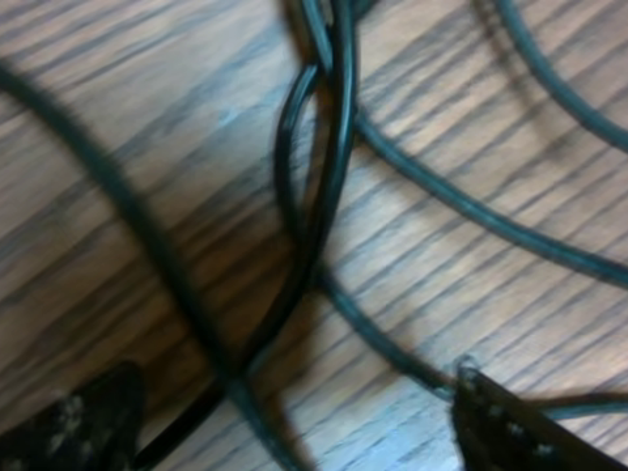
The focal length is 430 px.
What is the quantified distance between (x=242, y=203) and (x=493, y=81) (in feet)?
0.226

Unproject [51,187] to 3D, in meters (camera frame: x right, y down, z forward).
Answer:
(-0.059, -0.011, 0.093)

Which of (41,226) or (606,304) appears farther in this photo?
(606,304)

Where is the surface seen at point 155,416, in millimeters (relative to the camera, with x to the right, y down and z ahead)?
(-38, 44, 101)

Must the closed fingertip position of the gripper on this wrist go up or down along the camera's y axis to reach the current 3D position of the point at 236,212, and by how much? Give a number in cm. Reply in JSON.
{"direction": "up", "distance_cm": 3.9}

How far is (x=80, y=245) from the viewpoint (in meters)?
0.095

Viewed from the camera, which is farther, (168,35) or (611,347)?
(611,347)

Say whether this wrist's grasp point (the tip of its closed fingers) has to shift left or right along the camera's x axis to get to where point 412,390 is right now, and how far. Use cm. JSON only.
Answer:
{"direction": "right", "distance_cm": 2.9}

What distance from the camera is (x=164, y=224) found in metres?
0.097

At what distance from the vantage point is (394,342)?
0.352ft

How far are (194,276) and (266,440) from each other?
0.044 metres

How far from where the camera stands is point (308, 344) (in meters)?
0.105

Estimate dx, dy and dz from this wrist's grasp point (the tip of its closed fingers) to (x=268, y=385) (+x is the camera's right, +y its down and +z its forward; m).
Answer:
(-0.008, 0.003, 0.009)

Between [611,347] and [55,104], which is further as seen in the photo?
[611,347]

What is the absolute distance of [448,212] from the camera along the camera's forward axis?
10.7 centimetres

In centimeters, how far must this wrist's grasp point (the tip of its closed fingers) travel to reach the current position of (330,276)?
2.6

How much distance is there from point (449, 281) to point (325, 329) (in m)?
0.034

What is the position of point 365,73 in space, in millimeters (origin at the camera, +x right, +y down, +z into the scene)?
(12, -38, 101)

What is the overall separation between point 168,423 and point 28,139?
0.239ft

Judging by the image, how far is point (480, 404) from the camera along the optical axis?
0.265 feet

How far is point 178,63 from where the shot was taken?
9.5cm

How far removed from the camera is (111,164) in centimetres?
9.5

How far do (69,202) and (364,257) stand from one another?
7.0cm

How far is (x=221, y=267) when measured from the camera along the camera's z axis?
0.329 feet
